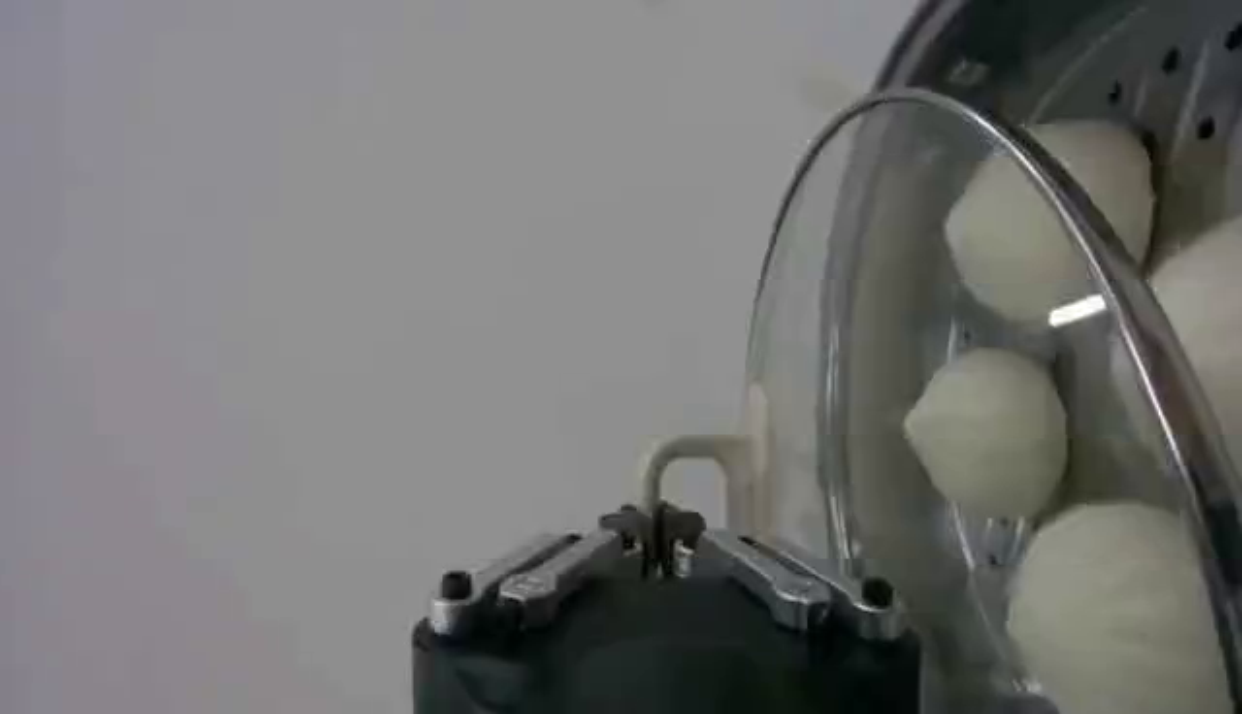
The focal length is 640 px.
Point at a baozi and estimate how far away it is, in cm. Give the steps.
Pixel: (988, 427)
Opposite edges: (950, 501), (1040, 365)
Apparent size = √((1040 - 950)² + (501 - 365)²) = 163 px
True size ≈ 6.8 cm
Depth = focal length · true size / apparent size = 640 · 6.8 / 163 = 26.7 cm
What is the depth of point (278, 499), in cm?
50.0
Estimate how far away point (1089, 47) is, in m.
0.229
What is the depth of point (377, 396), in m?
0.518
